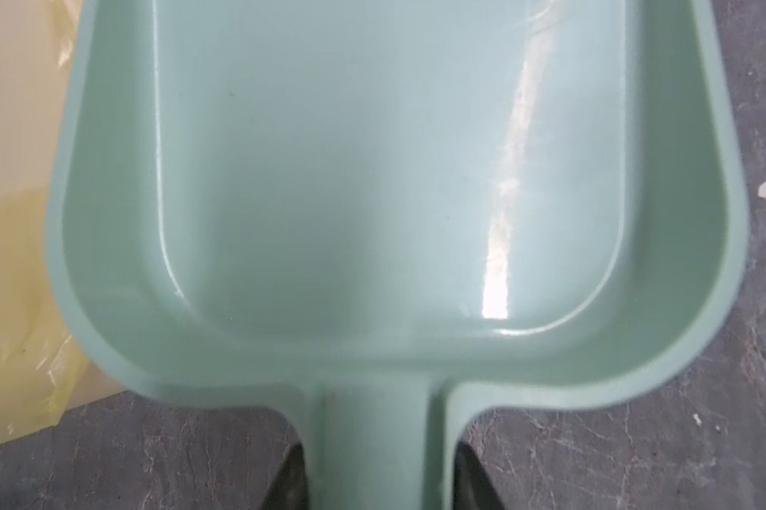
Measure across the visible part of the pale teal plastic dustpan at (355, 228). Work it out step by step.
Physical size ≈ 13.5 cm
Endpoints: (46, 242), (746, 211)
Size in pixels = √((746 - 46)² + (242 - 211)²) = 701 px
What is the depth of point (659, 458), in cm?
21.6
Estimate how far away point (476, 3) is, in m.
0.123
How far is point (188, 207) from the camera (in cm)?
12.3
